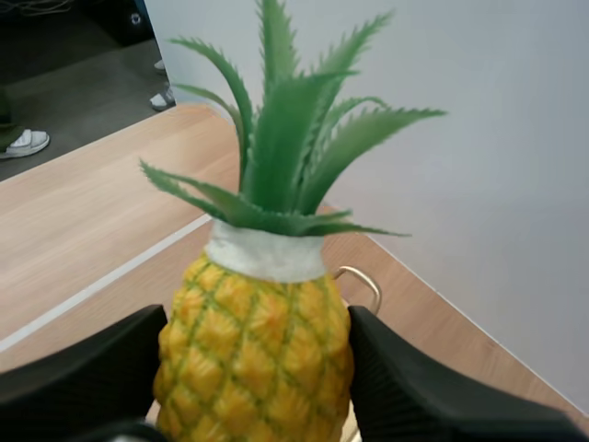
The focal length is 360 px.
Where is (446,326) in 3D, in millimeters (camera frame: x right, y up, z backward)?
(166, -113, -393)

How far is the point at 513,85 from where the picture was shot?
23.0cm

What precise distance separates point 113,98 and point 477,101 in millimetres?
1773

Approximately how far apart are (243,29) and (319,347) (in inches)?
16.55

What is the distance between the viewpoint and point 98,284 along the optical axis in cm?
39.4

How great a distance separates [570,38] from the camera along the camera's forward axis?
19.6 cm

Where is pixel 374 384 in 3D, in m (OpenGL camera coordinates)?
(0.019, -0.039, -0.086)

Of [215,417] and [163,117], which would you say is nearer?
[215,417]

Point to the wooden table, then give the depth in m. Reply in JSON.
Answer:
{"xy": [84, 222], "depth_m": 0.443}

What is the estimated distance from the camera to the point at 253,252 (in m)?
0.093

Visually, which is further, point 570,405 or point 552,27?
point 570,405

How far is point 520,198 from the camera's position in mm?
271

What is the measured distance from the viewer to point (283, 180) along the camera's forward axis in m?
0.089

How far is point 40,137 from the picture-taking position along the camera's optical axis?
54.84 inches

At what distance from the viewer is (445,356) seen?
14.66 inches

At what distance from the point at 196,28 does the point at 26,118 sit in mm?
1480

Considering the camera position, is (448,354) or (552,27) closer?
(552,27)

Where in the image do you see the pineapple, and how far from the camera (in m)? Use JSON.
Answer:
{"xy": [253, 345], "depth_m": 0.084}

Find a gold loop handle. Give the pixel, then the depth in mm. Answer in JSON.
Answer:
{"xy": [367, 281], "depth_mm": 318}

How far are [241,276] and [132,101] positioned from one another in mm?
1811
